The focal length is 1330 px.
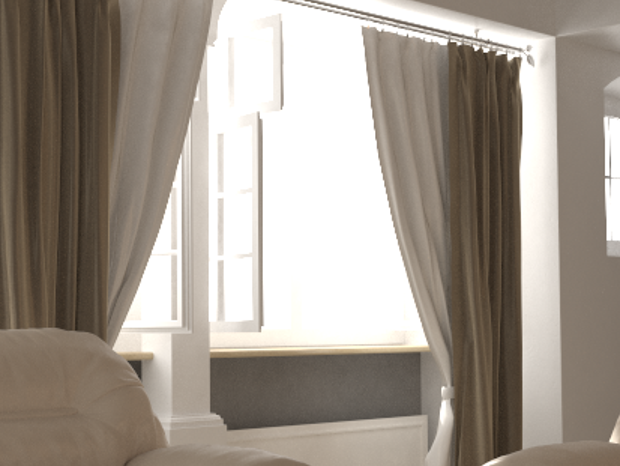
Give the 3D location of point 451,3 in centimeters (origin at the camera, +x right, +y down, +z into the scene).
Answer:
(63, -102, 594)

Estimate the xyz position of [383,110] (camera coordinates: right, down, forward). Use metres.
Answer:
(0.32, -0.53, 5.83)

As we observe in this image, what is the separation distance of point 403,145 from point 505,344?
1099mm

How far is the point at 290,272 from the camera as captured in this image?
21.5 feet

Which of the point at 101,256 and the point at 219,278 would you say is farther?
the point at 219,278

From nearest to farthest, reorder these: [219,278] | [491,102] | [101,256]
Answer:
[101,256]
[219,278]
[491,102]

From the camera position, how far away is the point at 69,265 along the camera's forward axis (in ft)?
15.1

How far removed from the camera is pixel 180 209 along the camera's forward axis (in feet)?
17.3

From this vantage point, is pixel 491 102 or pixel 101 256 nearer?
pixel 101 256

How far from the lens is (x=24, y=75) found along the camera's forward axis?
4.53 metres

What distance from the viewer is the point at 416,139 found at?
19.8 ft

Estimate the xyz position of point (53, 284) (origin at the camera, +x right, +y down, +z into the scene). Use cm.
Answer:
(-88, 18, 459)

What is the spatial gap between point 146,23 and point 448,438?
7.65 ft

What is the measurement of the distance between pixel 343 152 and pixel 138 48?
6.76 ft

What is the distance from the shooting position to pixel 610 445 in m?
3.66

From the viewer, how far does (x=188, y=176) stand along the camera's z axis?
5.30 meters

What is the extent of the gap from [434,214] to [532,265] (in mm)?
743

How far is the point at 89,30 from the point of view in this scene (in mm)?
4721

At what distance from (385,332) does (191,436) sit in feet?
6.07

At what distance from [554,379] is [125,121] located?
8.60 ft

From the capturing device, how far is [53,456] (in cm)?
357

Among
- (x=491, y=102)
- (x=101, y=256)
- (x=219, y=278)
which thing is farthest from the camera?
(x=491, y=102)
